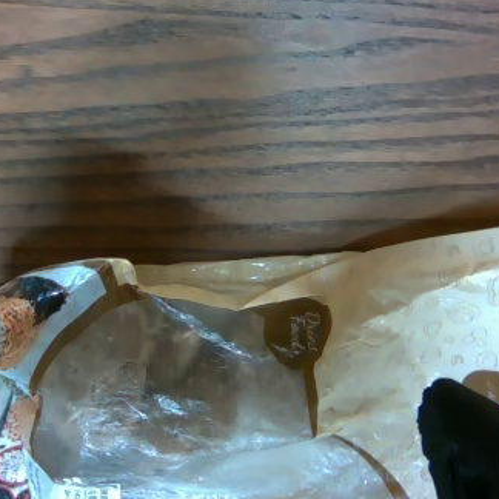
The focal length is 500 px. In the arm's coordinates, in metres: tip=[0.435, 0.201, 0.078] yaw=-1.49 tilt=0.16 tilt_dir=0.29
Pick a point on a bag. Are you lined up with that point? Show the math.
Bag: pixel (159, 376)
Going straight down, the gripper lands at: (190, 283)
Offset right in the picture ~ -0.009 m
Offset up in the picture ~ -0.023 m
Picture right, in the arm's axes = (cos(yaw), sin(yaw)) = (cos(-1.49), sin(-1.49)) = (0.081, -0.997)
Picture up, in the arm's axes = (-sin(yaw), cos(yaw)) = (0.997, 0.081)
Move = offset right * picture right + offset up * picture up = -0.009 * (0.081, -0.997) + (-0.023) * (0.997, 0.081) = (-0.024, 0.007) m
New position = tip + move = (0.435, 0.201) + (-0.024, 0.007) = (0.411, 0.208) m
Length of the move = sqrt((-0.024)**2 + 0.007**2) = 0.025 m
Lined up (within 0.02 m)? 0.025 >= 0.02, so no
